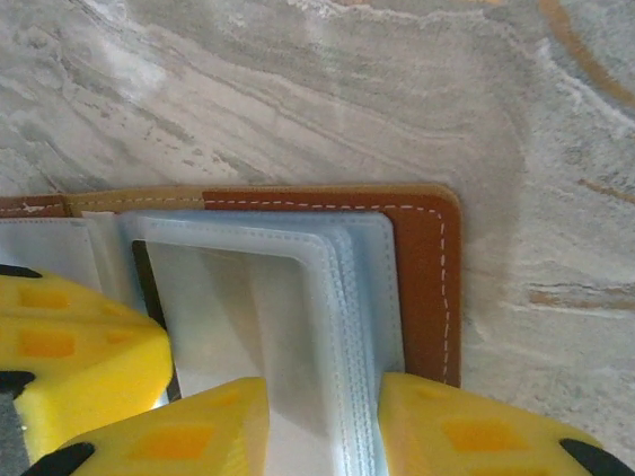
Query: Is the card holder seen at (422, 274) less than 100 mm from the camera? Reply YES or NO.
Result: YES
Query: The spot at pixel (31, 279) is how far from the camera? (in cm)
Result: 10.9 cm
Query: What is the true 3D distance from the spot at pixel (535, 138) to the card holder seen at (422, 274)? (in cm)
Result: 3.1 cm
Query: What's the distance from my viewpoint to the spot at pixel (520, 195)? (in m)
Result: 0.075 m
